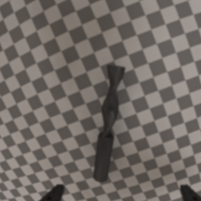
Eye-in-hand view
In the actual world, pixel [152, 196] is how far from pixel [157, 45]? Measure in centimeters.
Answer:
11cm
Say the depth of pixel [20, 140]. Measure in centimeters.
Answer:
15cm
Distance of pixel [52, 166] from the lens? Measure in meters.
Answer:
0.15m
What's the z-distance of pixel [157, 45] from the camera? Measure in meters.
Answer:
0.12m
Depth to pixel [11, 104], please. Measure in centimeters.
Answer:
14cm
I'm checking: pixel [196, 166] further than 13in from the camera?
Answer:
no
